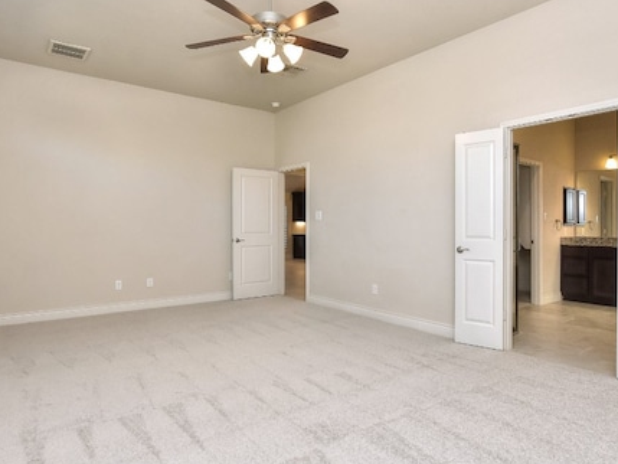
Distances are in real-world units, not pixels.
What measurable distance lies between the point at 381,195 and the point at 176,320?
2849 millimetres

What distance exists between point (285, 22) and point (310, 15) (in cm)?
22

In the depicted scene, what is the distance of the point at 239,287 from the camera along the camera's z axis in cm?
656

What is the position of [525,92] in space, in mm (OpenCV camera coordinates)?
(1891, -1208, 3702)

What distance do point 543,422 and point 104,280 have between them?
516 cm

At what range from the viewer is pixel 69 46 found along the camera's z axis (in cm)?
464

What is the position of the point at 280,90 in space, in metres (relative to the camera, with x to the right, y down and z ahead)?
(-0.37, -1.91, 5.89)

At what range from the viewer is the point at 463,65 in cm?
420

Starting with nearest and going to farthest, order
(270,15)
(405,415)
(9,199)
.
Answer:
(405,415), (270,15), (9,199)

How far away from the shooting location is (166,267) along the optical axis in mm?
6082

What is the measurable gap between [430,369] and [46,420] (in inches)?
102

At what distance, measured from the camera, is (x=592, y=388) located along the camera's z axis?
2.83 metres

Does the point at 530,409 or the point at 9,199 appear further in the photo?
the point at 9,199

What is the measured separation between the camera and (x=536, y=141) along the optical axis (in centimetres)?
591

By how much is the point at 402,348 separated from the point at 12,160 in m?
4.80

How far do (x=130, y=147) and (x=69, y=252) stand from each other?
1.54 m

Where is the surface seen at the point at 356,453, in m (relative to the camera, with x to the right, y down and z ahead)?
(0.24, 1.09, 2.06)

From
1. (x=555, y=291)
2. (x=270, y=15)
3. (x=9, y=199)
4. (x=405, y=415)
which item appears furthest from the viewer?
(x=555, y=291)

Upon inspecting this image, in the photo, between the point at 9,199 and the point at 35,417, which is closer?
the point at 35,417

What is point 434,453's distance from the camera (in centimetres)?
204

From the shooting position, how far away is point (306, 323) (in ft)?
16.1

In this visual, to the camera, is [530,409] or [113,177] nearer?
[530,409]

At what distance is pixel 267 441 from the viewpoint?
2195mm
